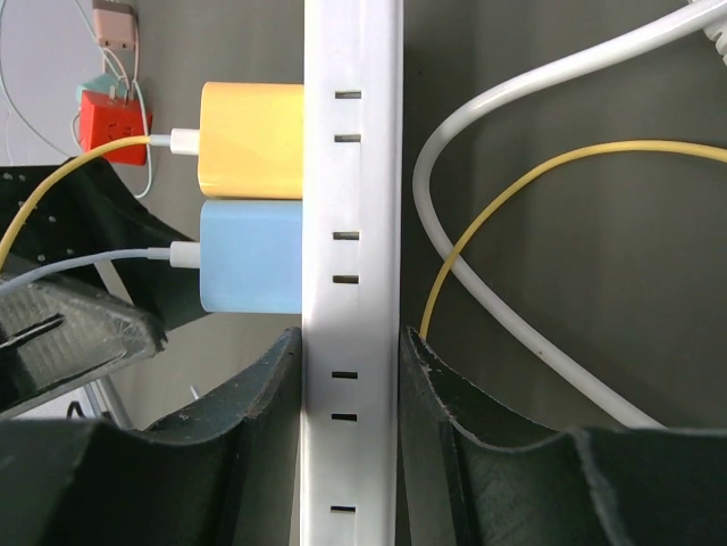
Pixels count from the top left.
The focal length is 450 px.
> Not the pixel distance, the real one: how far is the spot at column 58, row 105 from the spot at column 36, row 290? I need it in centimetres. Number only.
69.6
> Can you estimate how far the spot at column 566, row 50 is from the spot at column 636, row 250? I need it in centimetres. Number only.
7.0
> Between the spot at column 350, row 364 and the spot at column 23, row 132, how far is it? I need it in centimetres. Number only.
77.8
